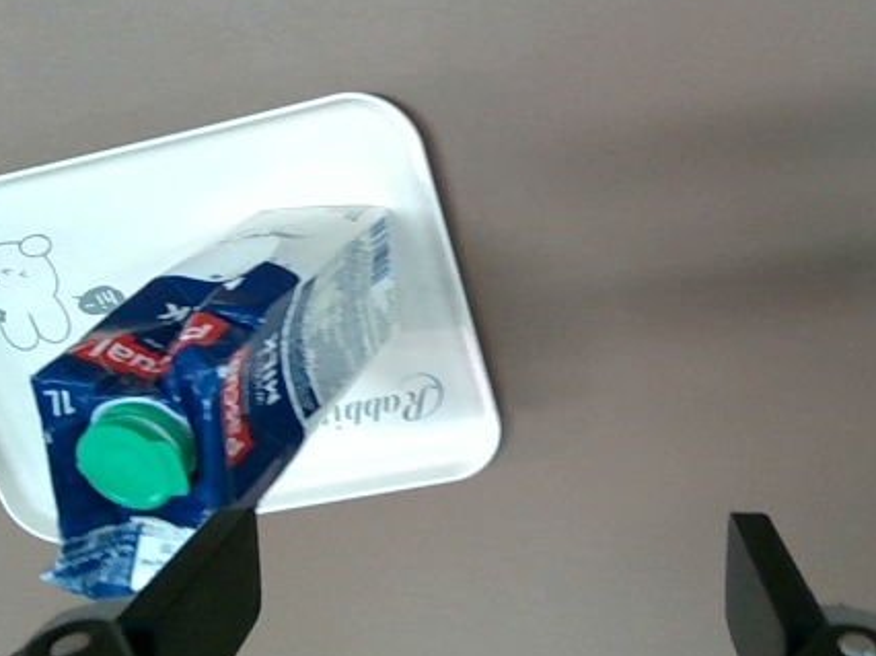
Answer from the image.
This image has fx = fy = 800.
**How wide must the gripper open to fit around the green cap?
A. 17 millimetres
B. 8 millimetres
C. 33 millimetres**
C

